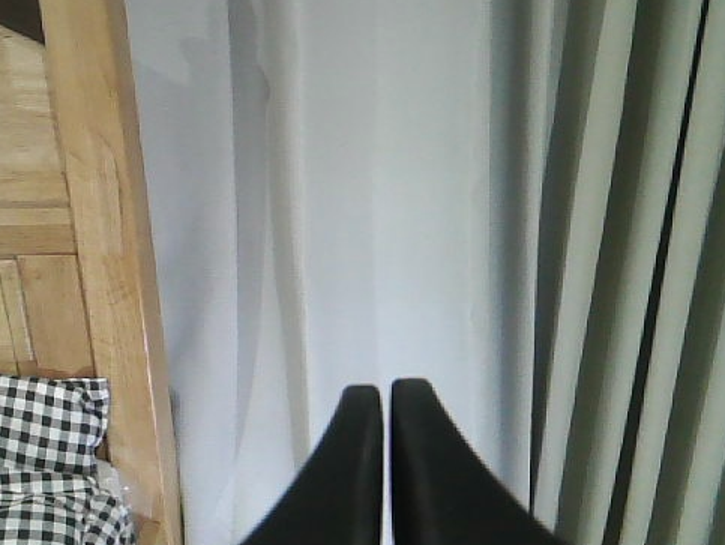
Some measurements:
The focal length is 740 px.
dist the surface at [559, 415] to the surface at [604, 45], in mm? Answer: 525 mm
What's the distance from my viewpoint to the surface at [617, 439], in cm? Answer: 112.5 cm
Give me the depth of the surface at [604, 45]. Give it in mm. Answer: 894 mm
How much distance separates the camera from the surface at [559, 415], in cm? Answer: 109.2 cm
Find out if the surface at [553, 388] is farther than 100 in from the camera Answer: nope
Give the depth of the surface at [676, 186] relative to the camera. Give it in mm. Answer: 977 mm
